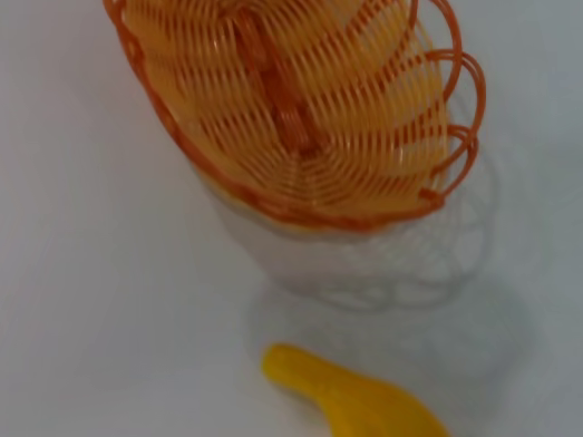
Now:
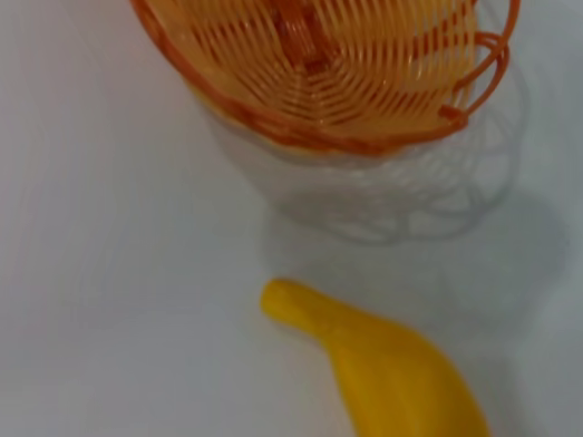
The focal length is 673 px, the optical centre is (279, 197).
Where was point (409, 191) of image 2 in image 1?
[395, 263]
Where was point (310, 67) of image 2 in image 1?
[304, 154]
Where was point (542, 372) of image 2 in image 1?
[521, 431]
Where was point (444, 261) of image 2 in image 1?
[428, 328]
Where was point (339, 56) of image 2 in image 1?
[329, 144]
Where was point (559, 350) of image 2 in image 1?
[535, 410]
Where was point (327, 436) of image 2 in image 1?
out of view
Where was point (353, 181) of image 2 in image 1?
[344, 254]
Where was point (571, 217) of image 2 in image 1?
[541, 288]
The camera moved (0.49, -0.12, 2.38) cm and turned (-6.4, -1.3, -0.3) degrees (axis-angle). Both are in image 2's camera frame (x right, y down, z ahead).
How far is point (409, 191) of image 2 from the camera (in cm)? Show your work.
Match in image 1: (395, 263)
Lens distortion: small
With the camera's turn undone = (395, 263) rotated by (6.4, 1.3, 0.3) degrees = (410, 188)
Disparity in y = 188 - 191 = -3 px, too small to triangulate
Depth ≈ 22.9 cm
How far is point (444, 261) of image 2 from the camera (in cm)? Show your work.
Match in image 1: (428, 328)
Lens distortion: small
With the camera's turn undone = (428, 328) rotated by (6.4, 1.3, 0.3) degrees = (441, 253)
Disparity in y = 253 - 261 = -8 px, too small to triangulate
Depth ≈ 22.1 cm
